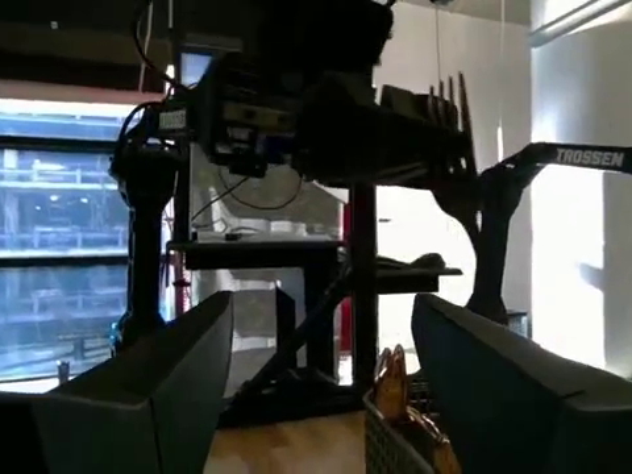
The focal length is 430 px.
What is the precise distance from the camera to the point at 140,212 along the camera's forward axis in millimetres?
569

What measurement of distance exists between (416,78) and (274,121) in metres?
2.640

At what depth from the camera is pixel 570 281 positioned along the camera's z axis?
2.548m

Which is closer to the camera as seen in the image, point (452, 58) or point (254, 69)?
point (254, 69)

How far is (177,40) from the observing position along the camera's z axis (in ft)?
8.261

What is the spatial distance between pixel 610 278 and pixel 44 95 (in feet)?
11.124

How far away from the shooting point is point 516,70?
2.729 m

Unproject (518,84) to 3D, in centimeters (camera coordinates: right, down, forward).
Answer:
(124.6, -94.2, 273.1)

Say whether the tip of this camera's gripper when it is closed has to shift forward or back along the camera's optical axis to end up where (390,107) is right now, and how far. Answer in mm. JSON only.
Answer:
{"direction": "forward", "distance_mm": 146}

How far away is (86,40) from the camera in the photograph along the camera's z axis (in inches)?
96.21

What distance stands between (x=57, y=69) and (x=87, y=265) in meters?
1.258

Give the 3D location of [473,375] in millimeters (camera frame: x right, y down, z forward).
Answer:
(28, 25, 79)

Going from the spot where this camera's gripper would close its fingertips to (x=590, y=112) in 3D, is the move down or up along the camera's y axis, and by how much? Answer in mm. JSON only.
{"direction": "up", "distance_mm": 631}

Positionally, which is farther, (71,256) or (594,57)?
(71,256)

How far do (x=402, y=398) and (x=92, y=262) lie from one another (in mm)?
2939

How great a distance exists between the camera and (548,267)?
2.650m

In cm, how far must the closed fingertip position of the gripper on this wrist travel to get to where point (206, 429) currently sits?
4.1

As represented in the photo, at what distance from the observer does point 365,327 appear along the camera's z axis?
0.709 meters

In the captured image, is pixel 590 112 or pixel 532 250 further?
pixel 532 250

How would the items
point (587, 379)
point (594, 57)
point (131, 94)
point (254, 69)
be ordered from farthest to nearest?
point (131, 94), point (594, 57), point (254, 69), point (587, 379)

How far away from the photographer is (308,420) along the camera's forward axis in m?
0.668

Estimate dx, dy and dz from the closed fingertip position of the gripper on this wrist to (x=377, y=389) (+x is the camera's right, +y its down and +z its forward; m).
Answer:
(0.052, 0.117, 0.278)

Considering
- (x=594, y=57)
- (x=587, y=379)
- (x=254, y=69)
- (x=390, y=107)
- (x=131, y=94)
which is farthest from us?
(x=131, y=94)

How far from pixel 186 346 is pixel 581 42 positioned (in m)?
2.696

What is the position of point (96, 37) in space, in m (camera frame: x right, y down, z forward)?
(-1.316, -1.197, 2.458)

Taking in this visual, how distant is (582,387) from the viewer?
6.4cm

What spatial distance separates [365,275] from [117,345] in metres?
0.387
